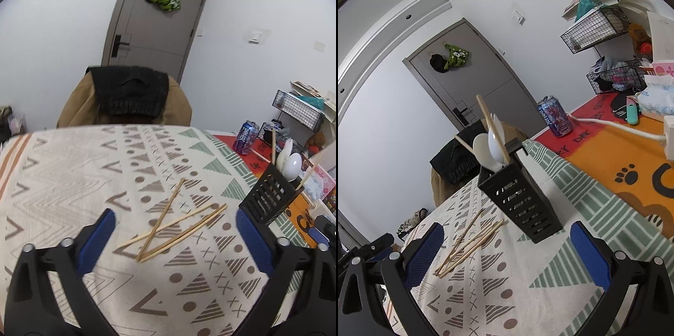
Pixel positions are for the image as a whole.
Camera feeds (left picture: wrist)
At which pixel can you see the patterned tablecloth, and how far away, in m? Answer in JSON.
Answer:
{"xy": [59, 181], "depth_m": 0.245}

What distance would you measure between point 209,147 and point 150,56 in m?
1.389

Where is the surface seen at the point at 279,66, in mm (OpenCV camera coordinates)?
(661, -611, 626)

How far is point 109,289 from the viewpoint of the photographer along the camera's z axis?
144 mm

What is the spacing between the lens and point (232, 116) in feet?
3.497

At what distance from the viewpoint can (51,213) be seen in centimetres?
19.4

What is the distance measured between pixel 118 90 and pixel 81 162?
0.982 feet

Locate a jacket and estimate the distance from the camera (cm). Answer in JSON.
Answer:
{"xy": [128, 98], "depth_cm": 48.2}

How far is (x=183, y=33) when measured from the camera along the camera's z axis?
4.031 feet

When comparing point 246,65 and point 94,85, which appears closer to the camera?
point 94,85

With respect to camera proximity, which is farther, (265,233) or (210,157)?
(210,157)

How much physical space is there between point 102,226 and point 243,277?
0.231 meters

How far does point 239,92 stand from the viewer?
3.172 ft

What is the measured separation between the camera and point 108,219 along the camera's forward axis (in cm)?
9.8

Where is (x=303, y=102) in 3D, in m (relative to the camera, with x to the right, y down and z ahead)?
(0.596, -0.289, 0.462)

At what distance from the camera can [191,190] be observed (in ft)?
1.029

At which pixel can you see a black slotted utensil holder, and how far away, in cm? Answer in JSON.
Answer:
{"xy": [269, 197], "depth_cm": 23.7}

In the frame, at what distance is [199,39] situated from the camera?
1.210 meters

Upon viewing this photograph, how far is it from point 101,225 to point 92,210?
0.161 meters

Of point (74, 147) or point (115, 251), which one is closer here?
point (115, 251)
